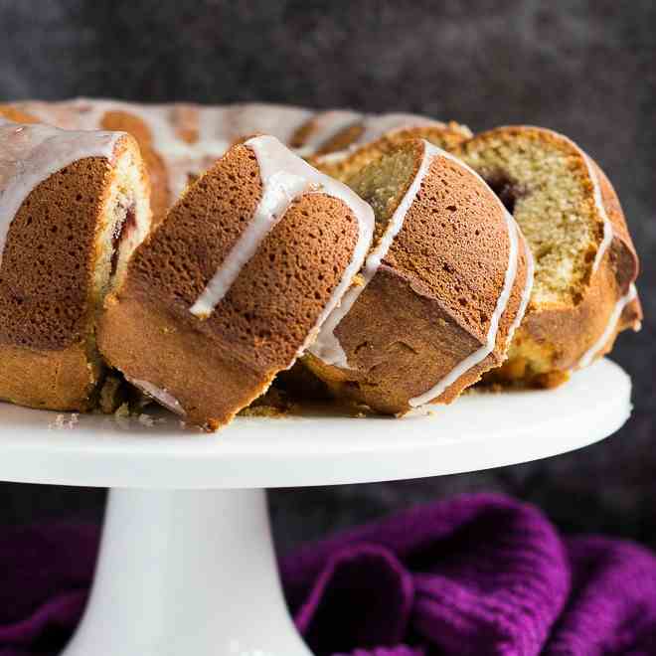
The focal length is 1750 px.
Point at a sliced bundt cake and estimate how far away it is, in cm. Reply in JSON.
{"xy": [235, 281], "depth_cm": 54.6}
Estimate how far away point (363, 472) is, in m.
0.539
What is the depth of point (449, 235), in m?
0.573
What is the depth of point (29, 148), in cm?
57.8
